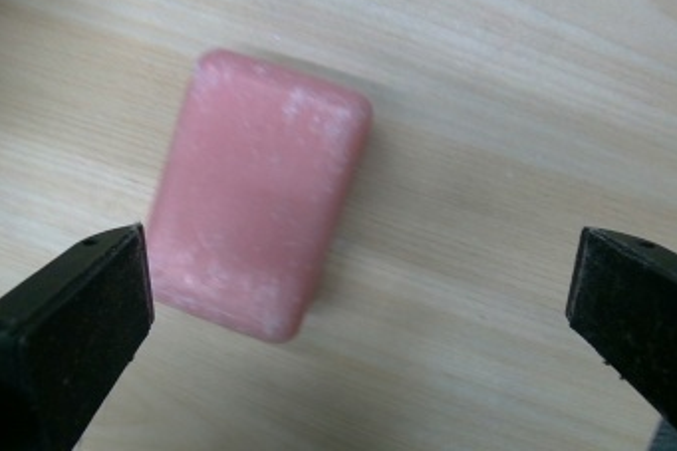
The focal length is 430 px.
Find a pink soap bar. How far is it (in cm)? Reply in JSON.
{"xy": [272, 128], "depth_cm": 11.9}
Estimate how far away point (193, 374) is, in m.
0.16
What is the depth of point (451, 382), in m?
0.15
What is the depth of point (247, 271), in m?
0.12
